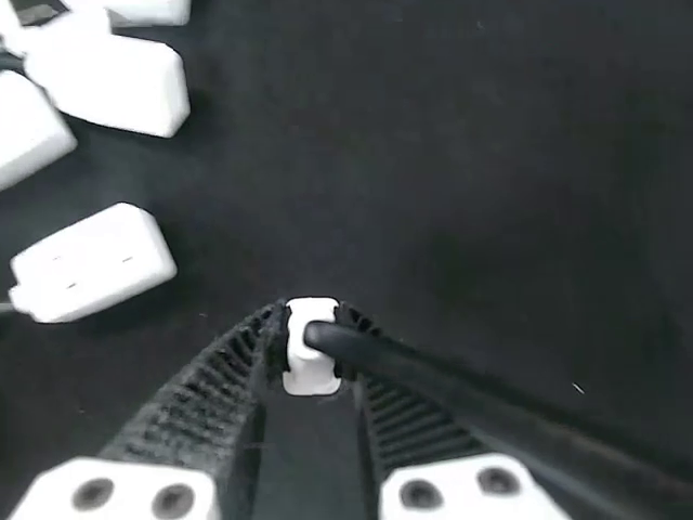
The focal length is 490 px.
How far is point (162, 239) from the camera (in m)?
0.194
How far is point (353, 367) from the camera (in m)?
0.106
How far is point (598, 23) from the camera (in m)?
0.215
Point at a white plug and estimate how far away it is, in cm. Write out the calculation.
Pixel: (112, 255)
Opposite edges: (12, 303), (161, 233)
Span in the image = √((161 − 12)² + (303 − 233)²) = 165 px
Real span ≈ 6.1 cm
Depth = focal length × real span / span in the image = 490 × 6.1 / 165 = 18.1 cm
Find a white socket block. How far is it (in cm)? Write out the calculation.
Pixel: (116, 81)
Opposite edges: (25, 65), (188, 95)
Span in the image = √((188 − 25)² + (95 − 65)²) = 166 px
Real span ≈ 6.4 cm
Depth = focal length × real span / span in the image = 490 × 6.4 / 166 = 18.9 cm
